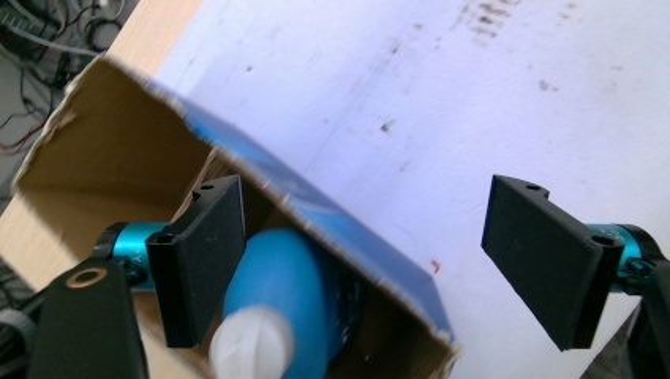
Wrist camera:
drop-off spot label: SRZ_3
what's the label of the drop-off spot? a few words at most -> SRZ_3
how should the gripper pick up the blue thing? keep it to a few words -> grip its sides gently, lift straight out
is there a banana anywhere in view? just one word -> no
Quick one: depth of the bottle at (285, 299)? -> Approximately 5.8 inches
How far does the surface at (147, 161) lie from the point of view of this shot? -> Approximately 11.2 inches
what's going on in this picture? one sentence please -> a gripper with two black fingers is held over an open cardboard box with a blue, white-capped bottle in it, next to a marked white surface.
